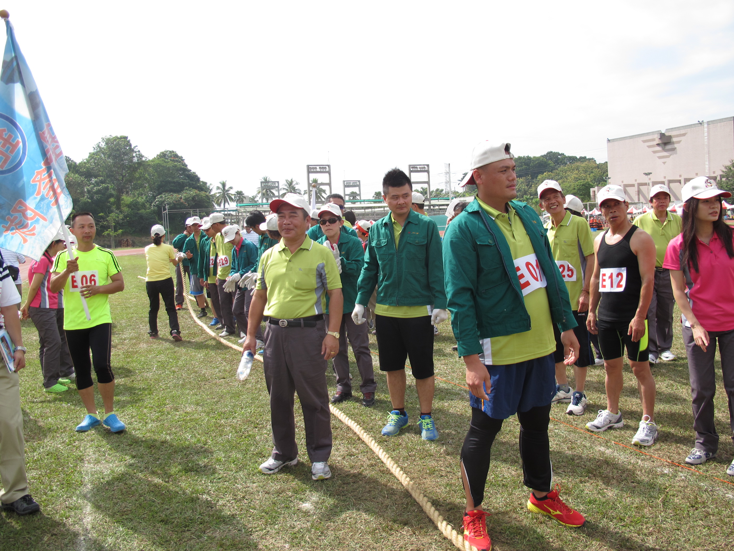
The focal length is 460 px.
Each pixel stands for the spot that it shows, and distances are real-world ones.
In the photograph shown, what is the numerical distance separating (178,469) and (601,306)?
3.95m

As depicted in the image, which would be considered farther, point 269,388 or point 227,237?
point 227,237

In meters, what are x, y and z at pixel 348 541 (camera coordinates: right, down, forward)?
(-0.11, 1.66, 2.89)

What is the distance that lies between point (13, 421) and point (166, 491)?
3.87 feet

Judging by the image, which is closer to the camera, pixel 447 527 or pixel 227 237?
pixel 447 527

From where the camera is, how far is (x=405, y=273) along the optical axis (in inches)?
164

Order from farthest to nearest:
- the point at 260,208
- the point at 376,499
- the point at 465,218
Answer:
the point at 260,208 > the point at 376,499 > the point at 465,218

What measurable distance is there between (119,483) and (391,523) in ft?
7.40

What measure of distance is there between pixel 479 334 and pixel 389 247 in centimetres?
179

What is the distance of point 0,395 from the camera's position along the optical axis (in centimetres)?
321

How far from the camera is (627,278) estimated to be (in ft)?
13.0

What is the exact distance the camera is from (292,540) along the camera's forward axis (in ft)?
9.59

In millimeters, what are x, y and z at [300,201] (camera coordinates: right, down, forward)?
(-520, -586, 3639)

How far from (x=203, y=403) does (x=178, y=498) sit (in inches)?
82.5

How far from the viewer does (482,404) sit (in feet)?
8.68

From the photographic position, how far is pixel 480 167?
8.63ft

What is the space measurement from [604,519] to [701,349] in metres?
1.59

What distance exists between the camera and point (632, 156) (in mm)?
72625

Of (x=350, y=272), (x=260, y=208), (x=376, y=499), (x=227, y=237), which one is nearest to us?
(x=376, y=499)

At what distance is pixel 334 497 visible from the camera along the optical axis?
3.39m

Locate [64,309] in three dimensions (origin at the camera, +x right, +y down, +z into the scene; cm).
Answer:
(-295, 33, 450)

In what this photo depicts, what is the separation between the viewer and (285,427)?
3754mm

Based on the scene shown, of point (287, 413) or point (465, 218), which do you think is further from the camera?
point (287, 413)
